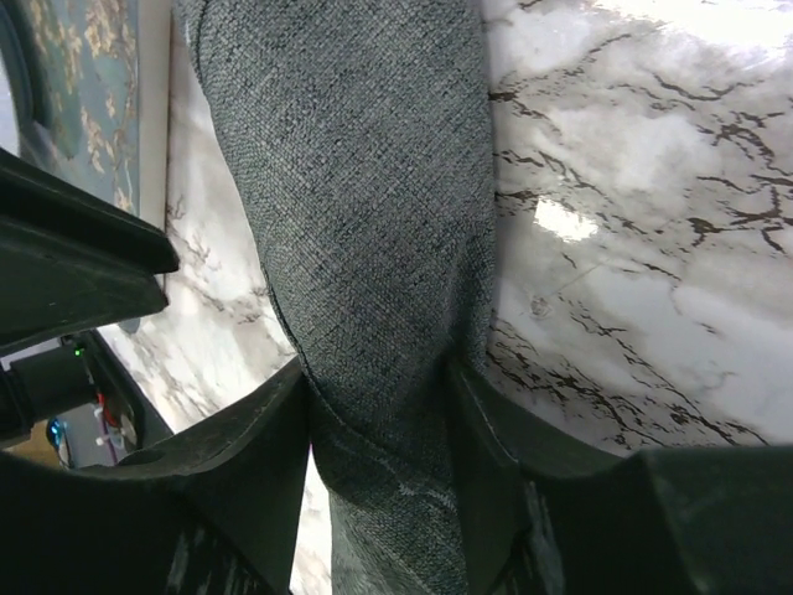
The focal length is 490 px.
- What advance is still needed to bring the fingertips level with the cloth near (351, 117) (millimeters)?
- 23 millimeters
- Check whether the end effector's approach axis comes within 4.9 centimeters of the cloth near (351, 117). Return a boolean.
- false
